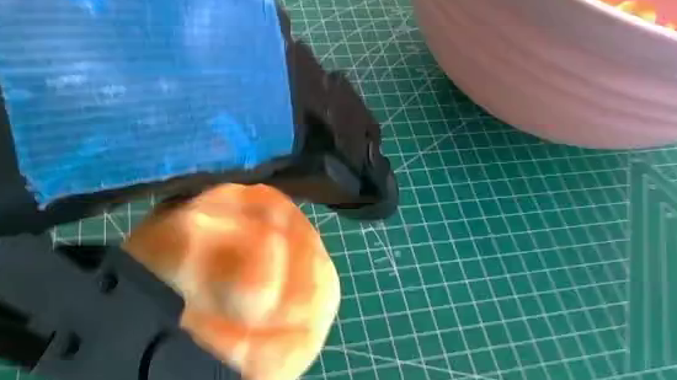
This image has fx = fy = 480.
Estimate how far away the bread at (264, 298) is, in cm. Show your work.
Real span ~ 4.6 cm
Edge pixels: (191, 200), (312, 361)
Span in the image = sqrt((312 - 191)**2 + (361 - 200)**2) = 201 px
Distance from the camera = focal length * real span / span in the image = 480 * 4.6 / 201 = 11.0 cm
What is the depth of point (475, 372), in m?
0.180
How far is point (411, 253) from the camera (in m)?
0.202
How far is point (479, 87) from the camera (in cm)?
20.1
